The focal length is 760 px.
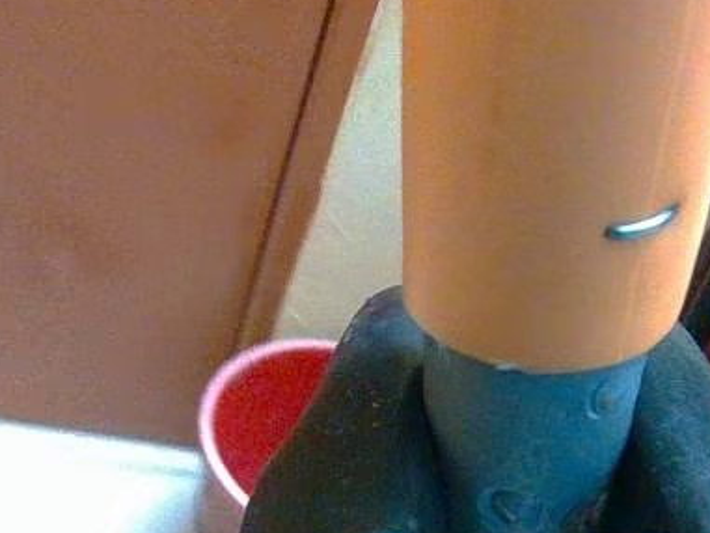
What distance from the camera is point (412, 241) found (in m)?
0.062

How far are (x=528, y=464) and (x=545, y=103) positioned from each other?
0.098 ft

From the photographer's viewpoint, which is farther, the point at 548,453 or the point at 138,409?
the point at 138,409

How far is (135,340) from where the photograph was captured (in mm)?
874

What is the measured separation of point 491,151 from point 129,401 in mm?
922

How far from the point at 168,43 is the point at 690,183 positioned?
26.76 inches

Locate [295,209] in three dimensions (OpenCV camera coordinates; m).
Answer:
(-0.059, -0.057, 0.789)

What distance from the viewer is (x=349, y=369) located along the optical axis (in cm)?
7.3

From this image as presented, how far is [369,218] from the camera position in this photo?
797mm

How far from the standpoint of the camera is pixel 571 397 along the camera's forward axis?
5.9cm

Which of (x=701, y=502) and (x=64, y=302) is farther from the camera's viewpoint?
(x=64, y=302)

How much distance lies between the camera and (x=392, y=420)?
6.7 cm

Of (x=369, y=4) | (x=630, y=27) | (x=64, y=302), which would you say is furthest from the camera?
(x=64, y=302)

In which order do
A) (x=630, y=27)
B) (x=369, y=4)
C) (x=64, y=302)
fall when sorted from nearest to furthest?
(x=630, y=27)
(x=369, y=4)
(x=64, y=302)

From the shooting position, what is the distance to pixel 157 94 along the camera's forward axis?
711 millimetres

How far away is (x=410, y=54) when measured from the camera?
6.5 cm

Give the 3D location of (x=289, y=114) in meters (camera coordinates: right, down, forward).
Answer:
(-0.059, -0.142, 0.728)

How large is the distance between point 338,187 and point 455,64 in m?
0.717

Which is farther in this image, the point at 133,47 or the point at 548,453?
the point at 133,47

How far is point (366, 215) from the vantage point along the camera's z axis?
2.609 ft

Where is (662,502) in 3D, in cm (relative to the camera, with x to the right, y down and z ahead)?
(2.5, 1.9, 5.9)

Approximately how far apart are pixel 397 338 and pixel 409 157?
1.8 centimetres
